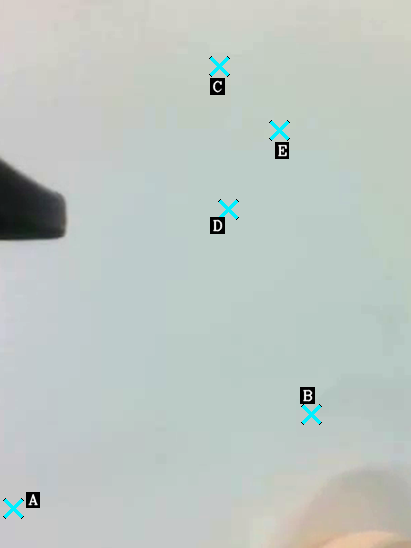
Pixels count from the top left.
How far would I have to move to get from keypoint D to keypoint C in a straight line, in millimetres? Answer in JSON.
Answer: {"estimate_mm": 89}
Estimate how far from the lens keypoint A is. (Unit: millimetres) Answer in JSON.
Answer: {"estimate_mm": 478}
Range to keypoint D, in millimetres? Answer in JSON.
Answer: {"estimate_mm": 532}
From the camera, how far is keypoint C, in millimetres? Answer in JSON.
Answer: {"estimate_mm": 519}
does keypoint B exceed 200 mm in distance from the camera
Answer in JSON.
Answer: {"estimate": true}
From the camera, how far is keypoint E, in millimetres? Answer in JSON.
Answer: {"estimate_mm": 546}
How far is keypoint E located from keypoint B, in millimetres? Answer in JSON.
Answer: {"estimate_mm": 199}
